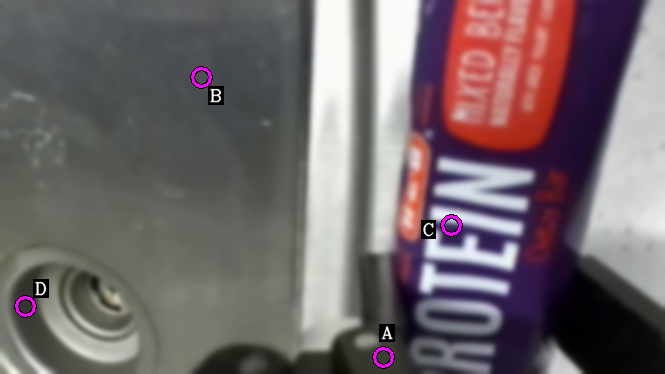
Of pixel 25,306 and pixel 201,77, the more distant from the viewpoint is pixel 25,306.
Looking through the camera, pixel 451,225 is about 5.5 inches away.
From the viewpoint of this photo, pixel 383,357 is 4.6 inches away.
